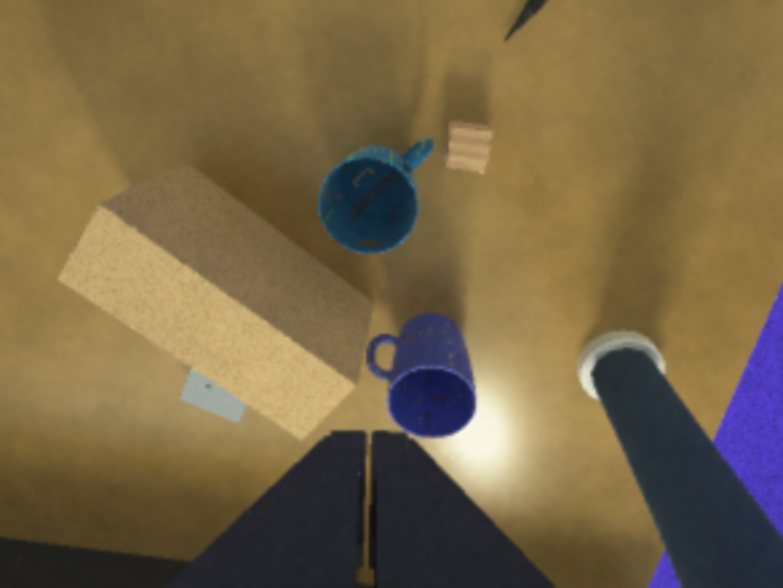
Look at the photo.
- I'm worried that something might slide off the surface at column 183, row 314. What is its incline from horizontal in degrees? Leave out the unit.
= 0
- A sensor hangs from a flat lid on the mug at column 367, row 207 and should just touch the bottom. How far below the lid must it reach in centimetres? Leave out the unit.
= 9
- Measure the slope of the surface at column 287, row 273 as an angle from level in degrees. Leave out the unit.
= 90
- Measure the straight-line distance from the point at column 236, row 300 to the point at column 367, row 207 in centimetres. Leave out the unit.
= 18
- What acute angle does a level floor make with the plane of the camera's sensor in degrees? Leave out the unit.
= 27
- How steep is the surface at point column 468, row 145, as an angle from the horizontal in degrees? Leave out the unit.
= 1
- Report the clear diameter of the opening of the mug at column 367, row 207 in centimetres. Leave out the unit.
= 9
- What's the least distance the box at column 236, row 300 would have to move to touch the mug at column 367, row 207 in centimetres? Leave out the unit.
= 7
